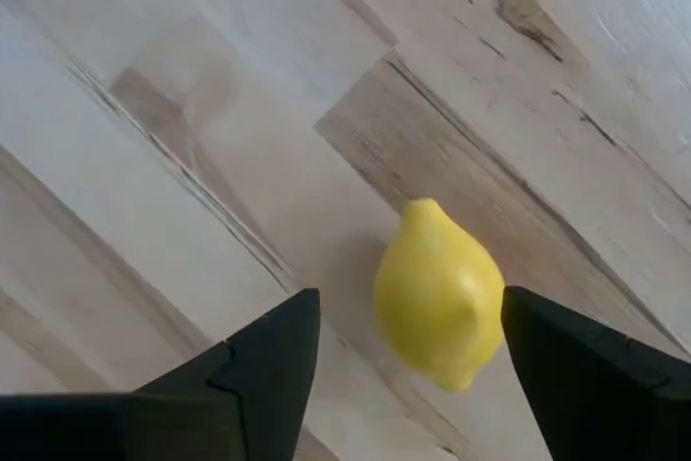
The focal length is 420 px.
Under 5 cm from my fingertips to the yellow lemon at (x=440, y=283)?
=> Yes.
